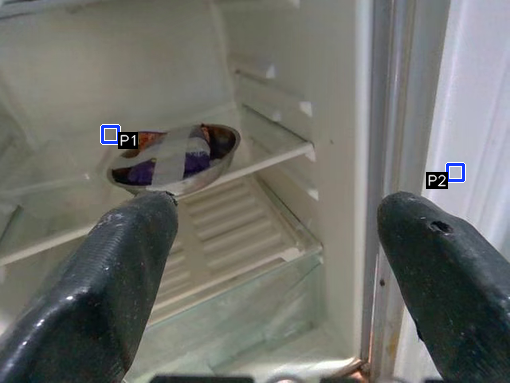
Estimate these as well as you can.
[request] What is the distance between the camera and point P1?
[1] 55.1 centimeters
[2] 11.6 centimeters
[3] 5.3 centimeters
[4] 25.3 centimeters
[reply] 1
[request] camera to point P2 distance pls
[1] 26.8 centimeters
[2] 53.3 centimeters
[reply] 1
